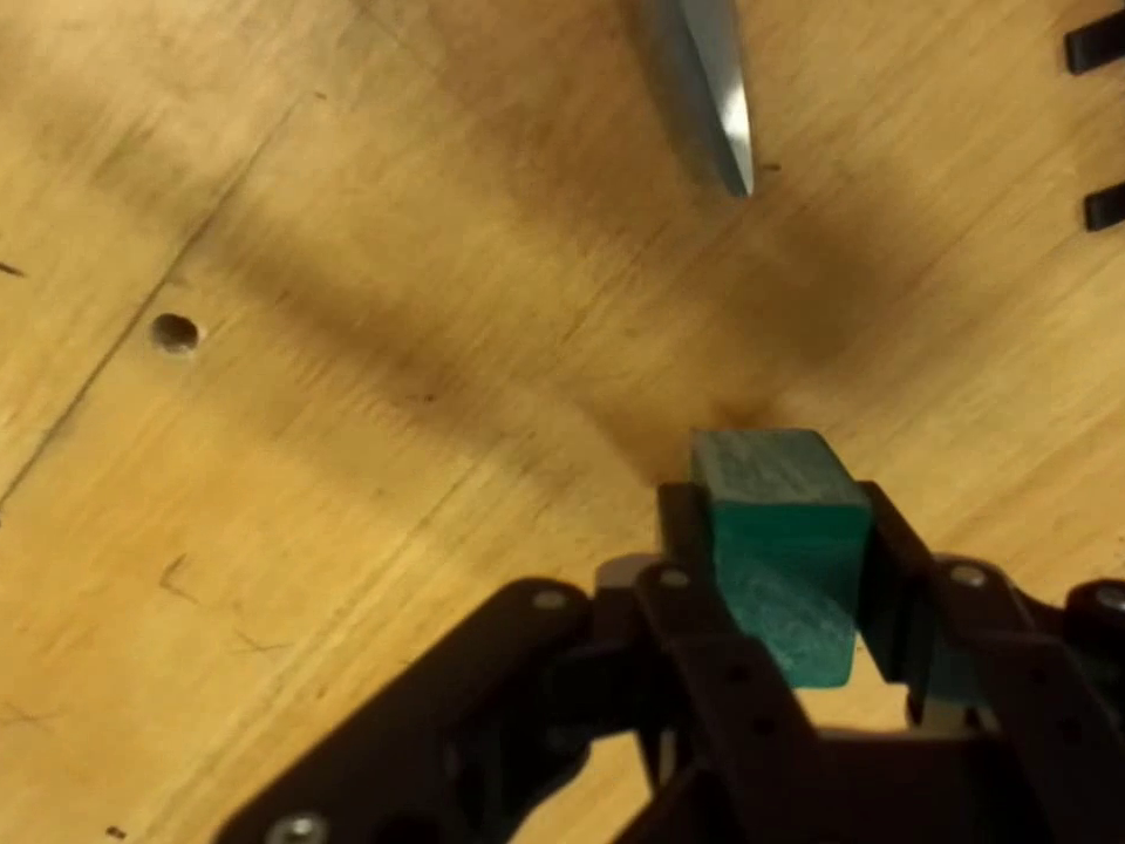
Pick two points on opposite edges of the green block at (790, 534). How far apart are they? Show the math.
True size ≈ 5.2 cm
Endpoints: (768, 431), (824, 688)
Apparent size = √((824 - 768)² + (688 - 431)²) = 263 px
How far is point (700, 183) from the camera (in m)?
0.17
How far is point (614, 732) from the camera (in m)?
0.12
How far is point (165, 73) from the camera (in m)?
0.15
